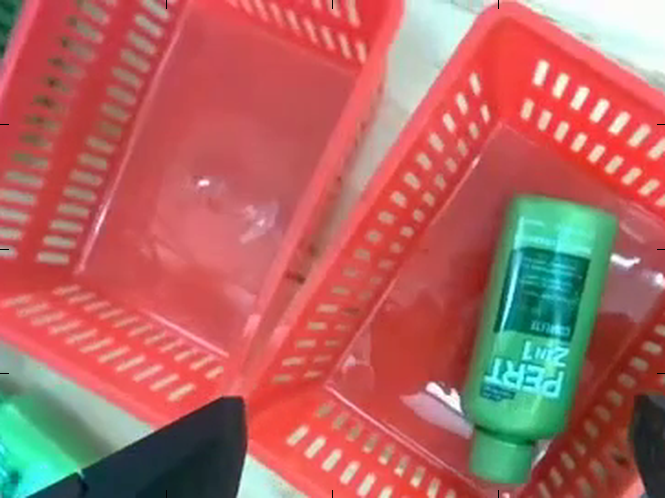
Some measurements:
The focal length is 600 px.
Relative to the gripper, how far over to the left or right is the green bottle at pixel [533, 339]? 3.5 cm to the right
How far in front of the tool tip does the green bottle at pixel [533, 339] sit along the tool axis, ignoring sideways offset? 8.7 cm
